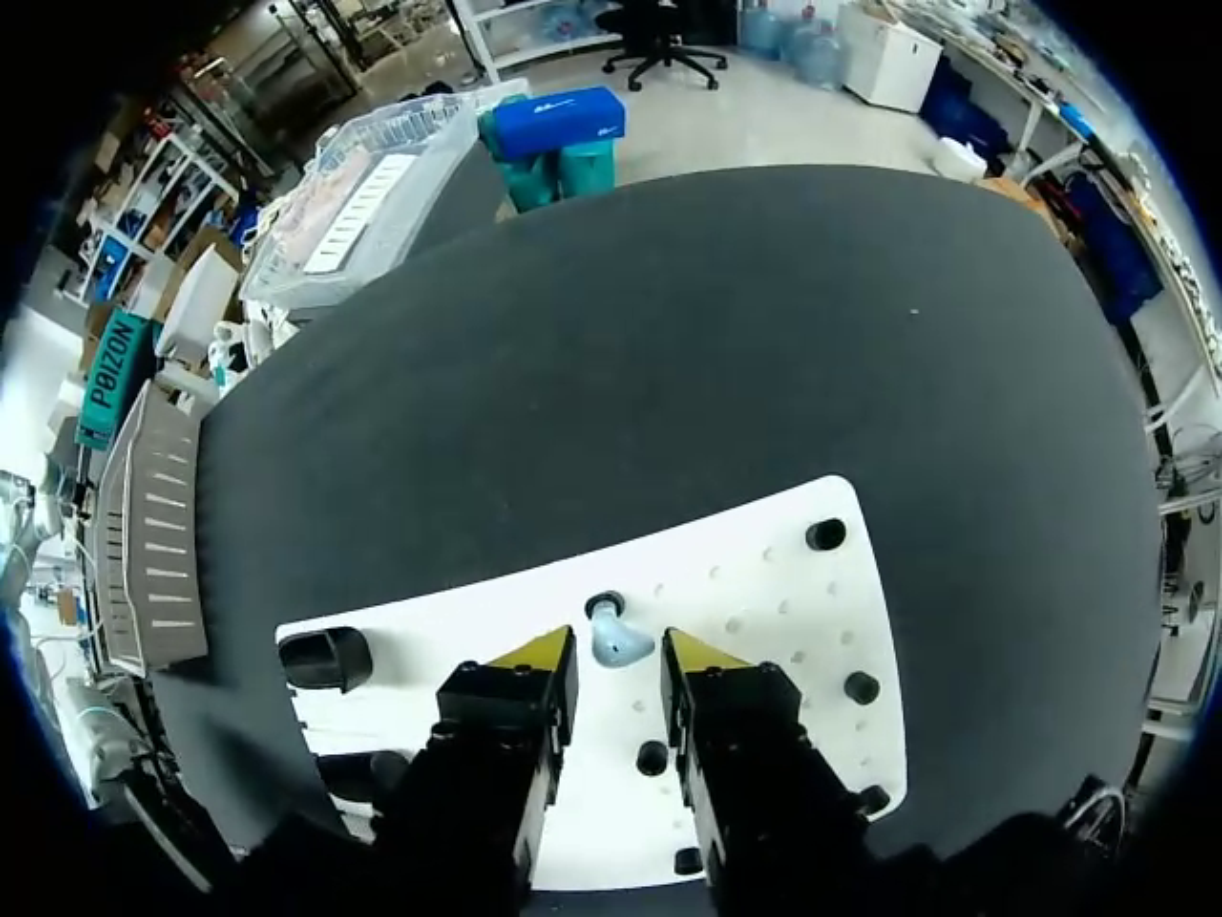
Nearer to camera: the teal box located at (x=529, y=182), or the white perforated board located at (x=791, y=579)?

the white perforated board

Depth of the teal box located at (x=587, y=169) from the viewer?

It's roughly 0.811 meters from the lens.

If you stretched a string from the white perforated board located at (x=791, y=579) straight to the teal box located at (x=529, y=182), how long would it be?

Roughly 1.182 meters.

